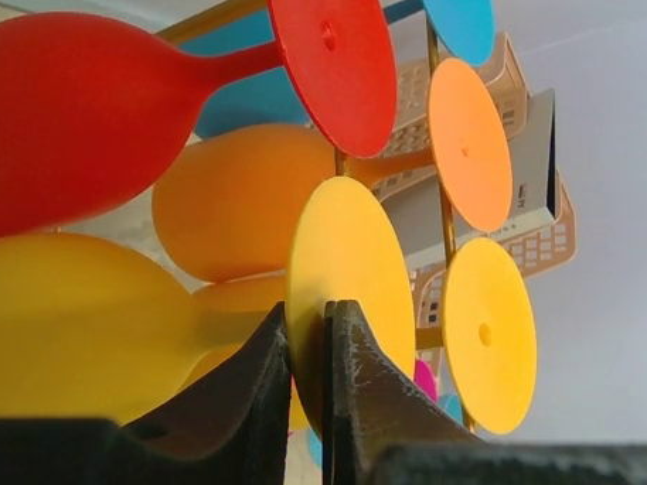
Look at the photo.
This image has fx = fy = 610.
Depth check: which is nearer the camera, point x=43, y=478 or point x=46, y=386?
point x=43, y=478

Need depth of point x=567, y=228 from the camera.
85.4 cm

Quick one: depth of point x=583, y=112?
93.5 cm

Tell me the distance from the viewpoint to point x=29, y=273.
19.6 cm

